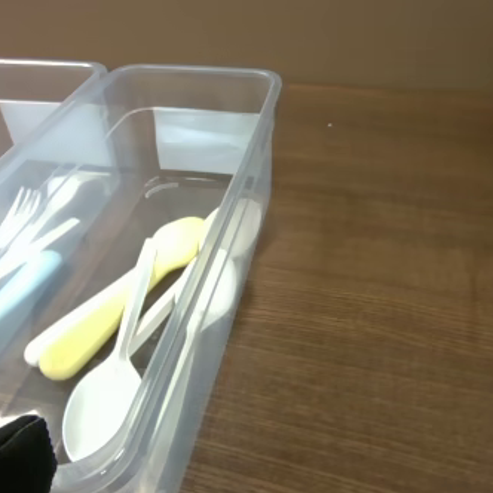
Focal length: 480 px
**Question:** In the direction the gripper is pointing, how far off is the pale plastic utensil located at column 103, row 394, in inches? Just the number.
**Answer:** 5.1

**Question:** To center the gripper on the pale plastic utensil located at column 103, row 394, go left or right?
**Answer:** left

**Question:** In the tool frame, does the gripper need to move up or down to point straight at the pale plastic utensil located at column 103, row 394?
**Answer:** down

